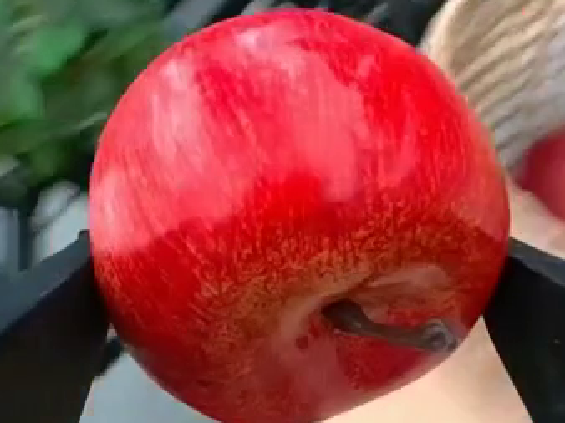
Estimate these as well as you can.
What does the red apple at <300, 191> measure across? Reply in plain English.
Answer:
The width across the red apple at <300, 191> works out to 6.7 cm.
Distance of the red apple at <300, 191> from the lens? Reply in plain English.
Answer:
The photo places the red apple at <300, 191> at a depth of 7.5 cm.
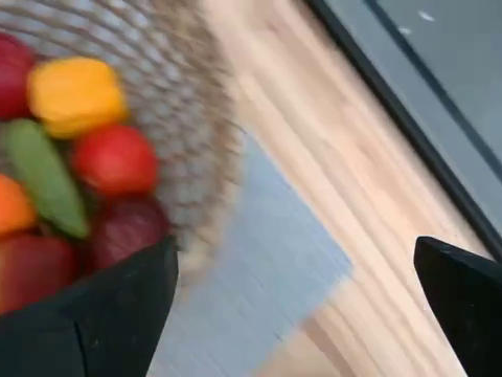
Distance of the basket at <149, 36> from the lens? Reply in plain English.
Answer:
The photo places the basket at <149, 36> at a depth of 31.7 cm.
